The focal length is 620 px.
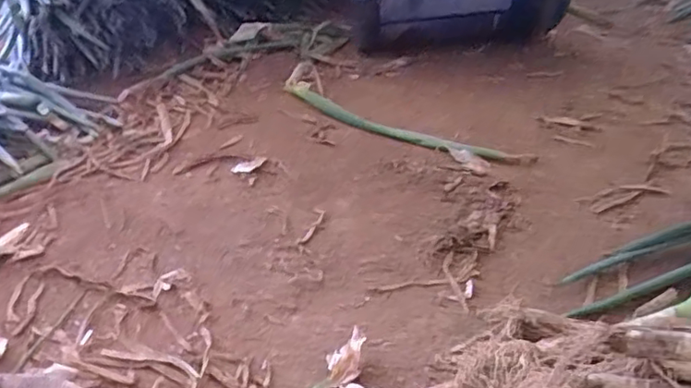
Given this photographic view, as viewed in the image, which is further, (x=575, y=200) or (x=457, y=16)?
(x=457, y=16)

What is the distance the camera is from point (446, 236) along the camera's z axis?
0.746 m

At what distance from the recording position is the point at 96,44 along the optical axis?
111.3 cm

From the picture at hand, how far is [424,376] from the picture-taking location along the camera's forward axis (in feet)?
1.927

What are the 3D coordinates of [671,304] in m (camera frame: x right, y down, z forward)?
(0.320, 0.108, 0.607)

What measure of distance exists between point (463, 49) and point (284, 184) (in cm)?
62.2

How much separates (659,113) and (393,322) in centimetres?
65.4

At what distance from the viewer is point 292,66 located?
1159 millimetres

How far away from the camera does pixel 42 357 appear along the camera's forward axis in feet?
1.978

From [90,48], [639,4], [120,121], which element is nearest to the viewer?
[120,121]

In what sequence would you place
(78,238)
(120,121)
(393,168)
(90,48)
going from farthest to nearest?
(90,48), (120,121), (393,168), (78,238)

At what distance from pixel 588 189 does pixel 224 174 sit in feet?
1.669

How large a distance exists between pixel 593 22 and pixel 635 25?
0.083 metres

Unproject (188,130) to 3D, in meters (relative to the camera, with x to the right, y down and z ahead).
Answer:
(-0.255, -0.103, 1.005)

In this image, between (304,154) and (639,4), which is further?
(639,4)

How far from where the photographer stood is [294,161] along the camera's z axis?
3.017 feet

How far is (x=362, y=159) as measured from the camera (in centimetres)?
90.8

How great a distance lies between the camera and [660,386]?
470 mm

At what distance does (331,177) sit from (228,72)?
0.434m

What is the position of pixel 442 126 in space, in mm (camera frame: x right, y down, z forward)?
(171, -120, 1096)

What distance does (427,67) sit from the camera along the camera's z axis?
3.733 ft

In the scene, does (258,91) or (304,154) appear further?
(258,91)

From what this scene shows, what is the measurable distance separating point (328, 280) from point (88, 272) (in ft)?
0.915
